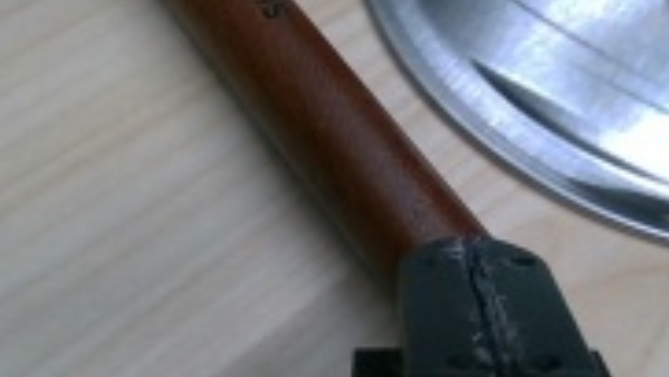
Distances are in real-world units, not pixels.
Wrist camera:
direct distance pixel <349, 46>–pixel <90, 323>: 7.4 centimeters
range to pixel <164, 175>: 14.2 centimeters
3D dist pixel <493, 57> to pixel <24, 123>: 8.8 centimeters
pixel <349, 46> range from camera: 16.3 centimeters
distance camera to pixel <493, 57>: 15.9 centimeters
